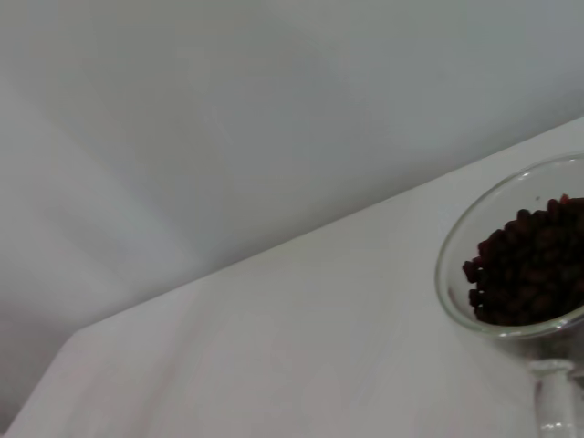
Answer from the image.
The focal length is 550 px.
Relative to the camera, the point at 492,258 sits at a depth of 0.31 m.
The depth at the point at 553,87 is 0.38 m.
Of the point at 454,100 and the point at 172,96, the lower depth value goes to the point at 454,100.
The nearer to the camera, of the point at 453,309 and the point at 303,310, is the point at 453,309.
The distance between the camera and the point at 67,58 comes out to 0.48 m.
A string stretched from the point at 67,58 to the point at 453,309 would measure 0.39 m.
